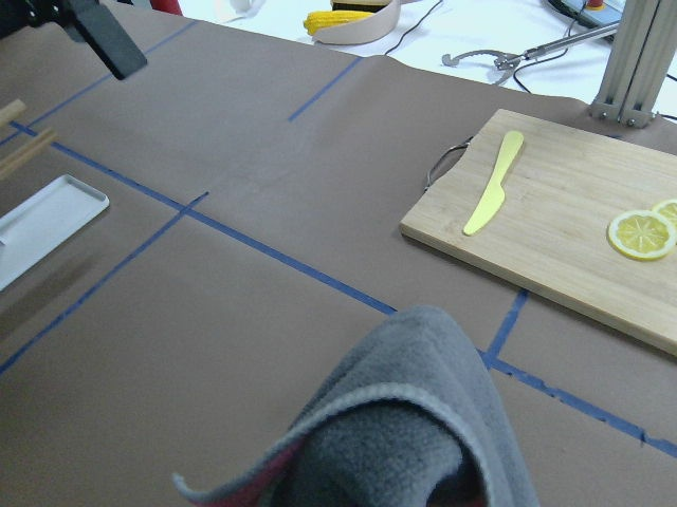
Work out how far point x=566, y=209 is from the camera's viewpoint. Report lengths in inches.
around 19.9in
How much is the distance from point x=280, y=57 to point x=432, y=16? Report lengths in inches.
around 17.2in
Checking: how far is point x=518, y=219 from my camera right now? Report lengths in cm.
around 50.6cm
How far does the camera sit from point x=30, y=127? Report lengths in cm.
around 80.1cm
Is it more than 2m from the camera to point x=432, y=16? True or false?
false
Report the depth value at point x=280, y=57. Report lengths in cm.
around 83.9cm
